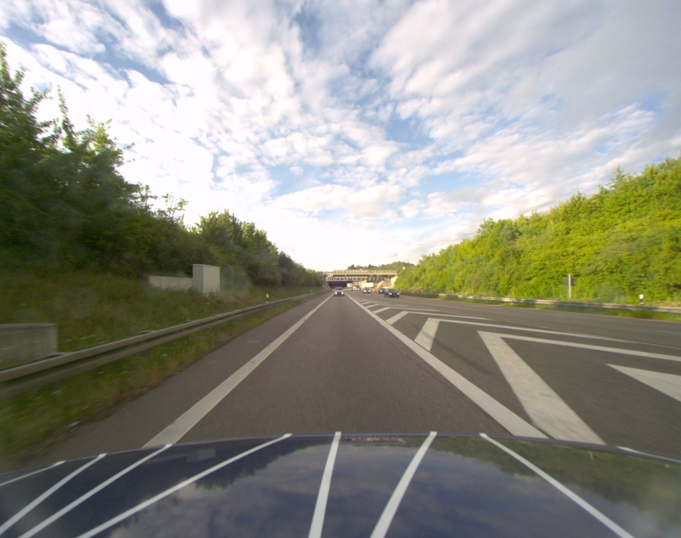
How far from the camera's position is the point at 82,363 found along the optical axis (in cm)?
437

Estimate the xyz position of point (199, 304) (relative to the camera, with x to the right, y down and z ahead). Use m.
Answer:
(-7.34, 1.89, 14.49)

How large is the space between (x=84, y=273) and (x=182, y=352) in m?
8.47

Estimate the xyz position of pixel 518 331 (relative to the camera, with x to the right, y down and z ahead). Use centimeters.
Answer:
(644, 229, 1008)

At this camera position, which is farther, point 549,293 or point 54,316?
point 549,293

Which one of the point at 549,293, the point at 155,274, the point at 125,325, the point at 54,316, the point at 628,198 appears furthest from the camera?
the point at 628,198

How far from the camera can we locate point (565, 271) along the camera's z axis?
2748cm

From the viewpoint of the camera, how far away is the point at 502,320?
44.7 ft

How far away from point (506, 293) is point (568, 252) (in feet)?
25.2

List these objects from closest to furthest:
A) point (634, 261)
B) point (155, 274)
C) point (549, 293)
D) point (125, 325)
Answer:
point (125, 325) → point (155, 274) → point (634, 261) → point (549, 293)

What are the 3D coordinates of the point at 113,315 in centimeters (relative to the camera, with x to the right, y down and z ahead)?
(-711, 146, 866)

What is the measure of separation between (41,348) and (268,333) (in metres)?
6.31

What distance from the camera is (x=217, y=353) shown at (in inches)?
291

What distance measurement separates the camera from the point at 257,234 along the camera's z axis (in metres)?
43.3

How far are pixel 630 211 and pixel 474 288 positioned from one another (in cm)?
1803

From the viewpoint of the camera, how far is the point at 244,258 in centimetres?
3264

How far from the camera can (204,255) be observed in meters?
21.0

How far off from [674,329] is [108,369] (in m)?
20.0

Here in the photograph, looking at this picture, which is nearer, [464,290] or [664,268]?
[664,268]

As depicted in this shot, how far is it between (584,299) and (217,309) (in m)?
29.7

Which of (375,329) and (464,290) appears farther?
(464,290)

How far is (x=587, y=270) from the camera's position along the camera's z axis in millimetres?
25320

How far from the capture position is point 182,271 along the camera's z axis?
1912 centimetres
